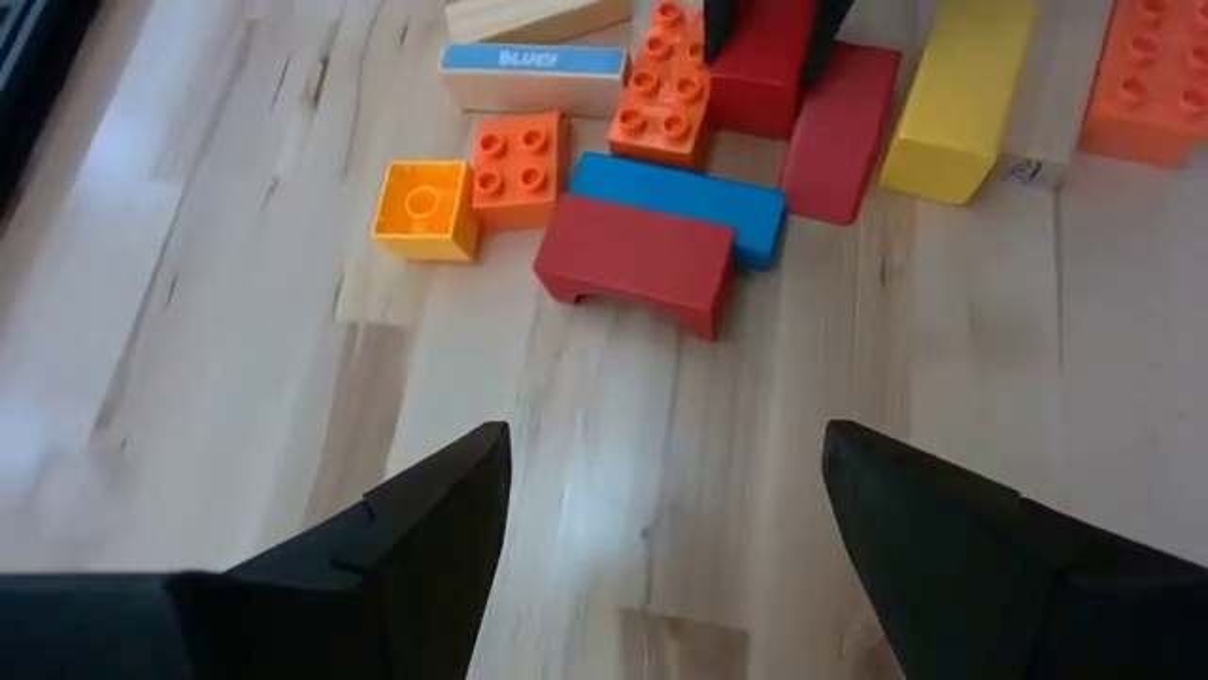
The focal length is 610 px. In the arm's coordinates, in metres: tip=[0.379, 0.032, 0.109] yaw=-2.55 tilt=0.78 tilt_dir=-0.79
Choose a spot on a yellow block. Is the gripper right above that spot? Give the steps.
Yellow block: at (940, 159)
Going straight down, the gripper lands at: (698, 524)
Gap right in the image: about 0.085 m
Gap up in the image: about 0.105 m
Image right, in the arm's axes = (cos(yaw), sin(yaw)) = (cos(-2.55), sin(-2.55)) = (-0.830, -0.558)
Image up, in the arm's axes = (-sin(yaw), cos(yaw)) = (0.558, -0.830)
Move = gap right * image right + gap up * image up = 0.085 * (-0.830, -0.558) + 0.105 * (0.558, -0.830) = (-0.012, -0.135) m
Goal = tip + move = (0.379, 0.032) + (-0.012, -0.135) = (0.367, -0.103) m
Length of the move = sqrt((-0.012)^2 + (-0.135)^2) = 0.136 m
Lined up (within 0.02 m)? 0.136 >= 0.02, so no
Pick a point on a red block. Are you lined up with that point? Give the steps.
Red block: at (631, 254)
Going straight down, the gripper lands at: (698, 524)
Gap right in the image: about -0.015 m
Gap up in the image: about 0.079 m
Image right, in the arm's axes = (cos(yaw), sin(yaw)) = (cos(-2.55), sin(-2.55)) = (-0.830, -0.558)
Image up, in the arm's axes = (-sin(yaw), cos(yaw)) = (0.558, -0.830)
Move = gap right * image right + gap up * image up = -0.015 * (-0.830, -0.558) + 0.079 * (0.558, -0.830) = (0.057, -0.057) m
Goal = tip + move = (0.379, 0.032) + (0.057, -0.057) = (0.436, -0.025) m
Length of the move = sqrt(0.057^2 + (-0.057)^2) = 0.081 m
Lined up (within 0.02 m)? 0.081 >= 0.02, so no
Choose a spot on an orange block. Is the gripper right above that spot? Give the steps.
Orange block: at (1146, 110)
Going straight down, the gripper lands at: (698, 524)
Gap right in the image: about 0.148 m
Gap up in the image: about 0.116 m
Image right, in the arm's axes = (cos(yaw), sin(yaw)) = (cos(-2.55), sin(-2.55)) = (-0.830, -0.558)
Image up, in the arm's axes = (-sin(yaw), cos(yaw)) = (0.558, -0.830)
Move = gap right * image right + gap up * image up = 0.148 * (-0.830, -0.558) + 0.116 * (0.558, -0.830) = (-0.058, -0.179) m
Goal = tip + move = (0.379, 0.032) + (-0.058, -0.179) = (0.321, -0.147) m
Length of the move = sqrt((-0.058)^2 + (-0.179)^2) = 0.188 m
Lined up (within 0.02 m)? 0.188 >= 0.02, so no
